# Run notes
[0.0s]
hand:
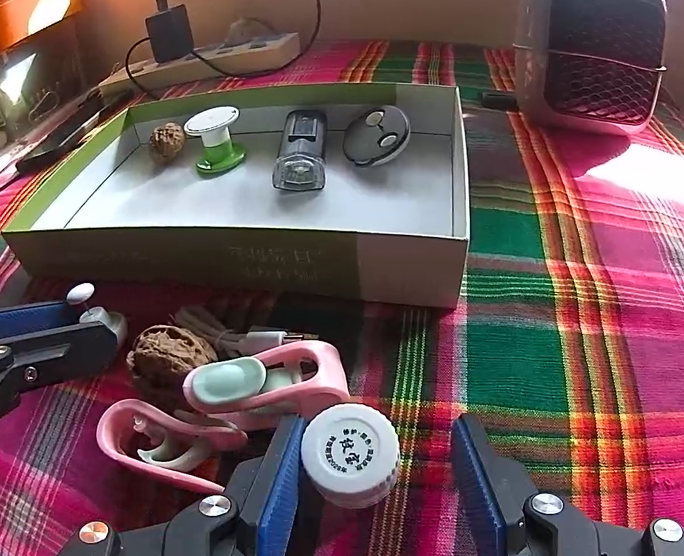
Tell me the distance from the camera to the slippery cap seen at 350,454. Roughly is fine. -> approx. 10 centimetres
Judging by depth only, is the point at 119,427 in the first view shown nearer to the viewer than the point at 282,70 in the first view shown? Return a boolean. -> true
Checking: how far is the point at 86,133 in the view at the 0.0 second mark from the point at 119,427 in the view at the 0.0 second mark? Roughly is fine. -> approx. 36 centimetres
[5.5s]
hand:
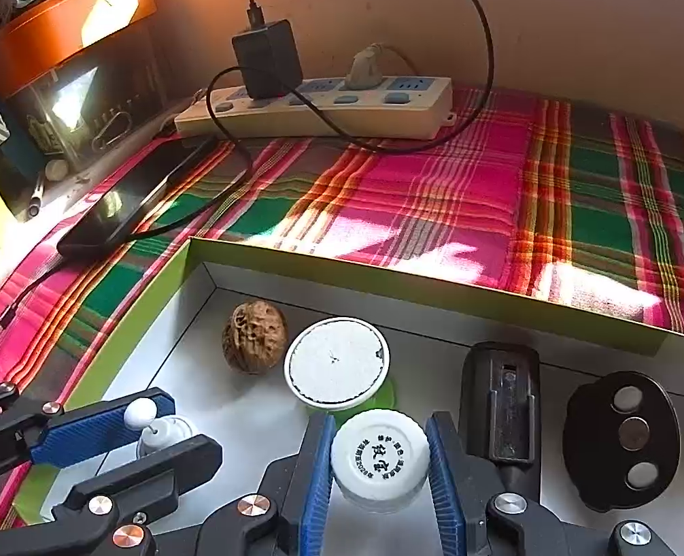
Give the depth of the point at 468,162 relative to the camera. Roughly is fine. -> approx. 26 centimetres
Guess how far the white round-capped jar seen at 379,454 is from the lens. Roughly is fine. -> approx. 10 centimetres
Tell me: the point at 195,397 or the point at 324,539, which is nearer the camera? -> the point at 324,539
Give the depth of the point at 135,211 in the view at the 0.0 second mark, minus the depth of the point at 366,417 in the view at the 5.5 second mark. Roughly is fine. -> 12 centimetres
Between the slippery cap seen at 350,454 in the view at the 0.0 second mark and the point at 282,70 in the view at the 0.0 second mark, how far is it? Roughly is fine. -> approx. 40 centimetres
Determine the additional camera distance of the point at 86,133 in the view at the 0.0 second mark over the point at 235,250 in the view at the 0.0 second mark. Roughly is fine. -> approx. 20 centimetres
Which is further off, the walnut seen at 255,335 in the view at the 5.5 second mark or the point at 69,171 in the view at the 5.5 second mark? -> the point at 69,171 in the view at the 5.5 second mark
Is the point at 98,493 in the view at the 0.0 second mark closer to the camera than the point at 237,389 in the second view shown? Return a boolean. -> true
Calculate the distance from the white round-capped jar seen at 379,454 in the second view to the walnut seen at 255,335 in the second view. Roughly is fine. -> approx. 7 centimetres
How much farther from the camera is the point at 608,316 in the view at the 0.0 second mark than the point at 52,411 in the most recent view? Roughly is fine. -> 3 centimetres
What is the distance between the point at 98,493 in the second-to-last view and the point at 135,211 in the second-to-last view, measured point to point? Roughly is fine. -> approx. 16 centimetres
